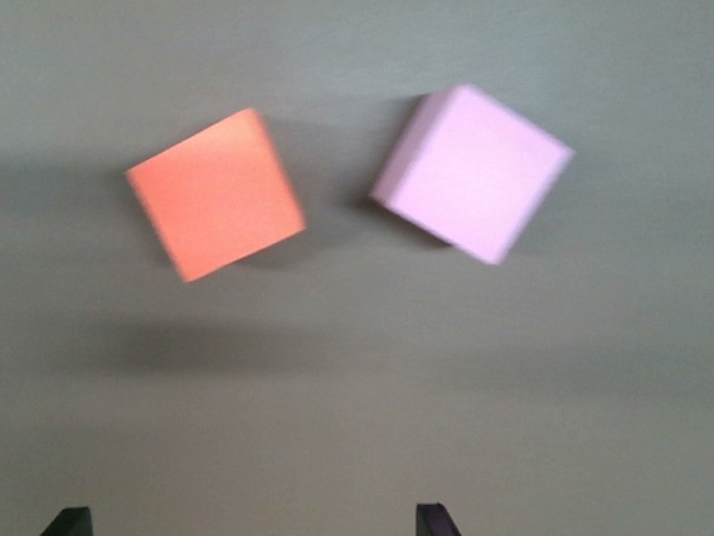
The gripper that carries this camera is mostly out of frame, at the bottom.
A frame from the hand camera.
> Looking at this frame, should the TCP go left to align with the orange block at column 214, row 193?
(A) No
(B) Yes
B
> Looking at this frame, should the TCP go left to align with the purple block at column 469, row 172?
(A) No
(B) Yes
A
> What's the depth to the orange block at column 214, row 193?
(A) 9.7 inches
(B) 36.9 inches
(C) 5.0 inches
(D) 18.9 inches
A
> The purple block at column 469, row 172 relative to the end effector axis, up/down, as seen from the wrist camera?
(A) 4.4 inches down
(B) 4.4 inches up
B
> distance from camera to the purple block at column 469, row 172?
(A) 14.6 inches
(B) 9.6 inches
B
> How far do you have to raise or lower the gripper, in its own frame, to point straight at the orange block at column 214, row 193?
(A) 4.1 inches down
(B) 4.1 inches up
B
